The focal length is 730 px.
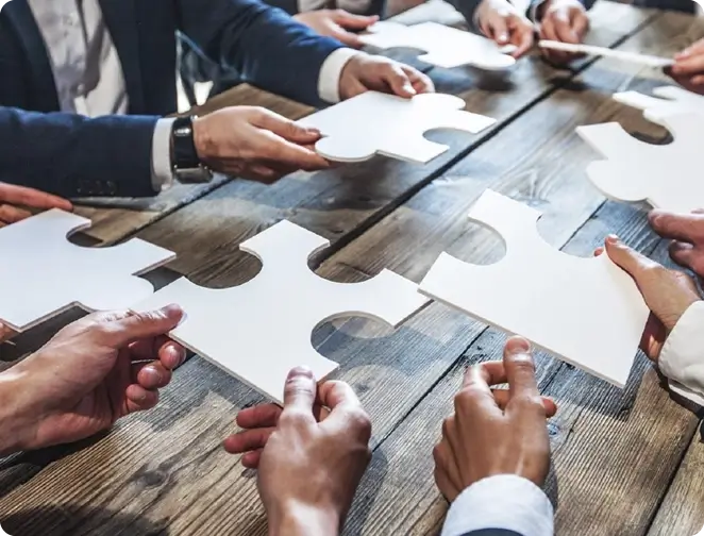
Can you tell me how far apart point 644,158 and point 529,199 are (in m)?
0.19

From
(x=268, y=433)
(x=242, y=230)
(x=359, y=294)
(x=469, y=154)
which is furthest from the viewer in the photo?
(x=469, y=154)

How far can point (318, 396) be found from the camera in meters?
0.72

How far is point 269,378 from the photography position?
727mm

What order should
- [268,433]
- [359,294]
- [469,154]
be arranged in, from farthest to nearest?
[469,154], [359,294], [268,433]

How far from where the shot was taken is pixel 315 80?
1332 millimetres

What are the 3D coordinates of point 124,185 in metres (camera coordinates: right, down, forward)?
(-0.33, -0.12, 1.08)

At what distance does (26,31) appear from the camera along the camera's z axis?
1227 mm

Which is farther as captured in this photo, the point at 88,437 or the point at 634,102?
the point at 634,102

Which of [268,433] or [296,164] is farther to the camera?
[296,164]

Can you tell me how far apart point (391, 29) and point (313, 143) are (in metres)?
0.62

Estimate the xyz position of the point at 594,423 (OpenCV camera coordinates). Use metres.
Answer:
(0.25, 0.16, 0.74)

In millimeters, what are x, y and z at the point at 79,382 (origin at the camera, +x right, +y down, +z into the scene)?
(-264, 111, 710)

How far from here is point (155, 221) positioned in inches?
41.8

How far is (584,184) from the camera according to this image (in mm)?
1154

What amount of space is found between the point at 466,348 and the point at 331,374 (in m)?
0.16

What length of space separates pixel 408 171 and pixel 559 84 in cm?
49

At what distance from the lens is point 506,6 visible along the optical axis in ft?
5.36

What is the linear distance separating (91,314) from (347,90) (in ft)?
2.25

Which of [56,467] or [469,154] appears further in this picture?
[469,154]

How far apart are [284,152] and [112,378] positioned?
45cm

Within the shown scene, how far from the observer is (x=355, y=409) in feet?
2.23

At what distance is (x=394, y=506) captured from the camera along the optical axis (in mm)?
660
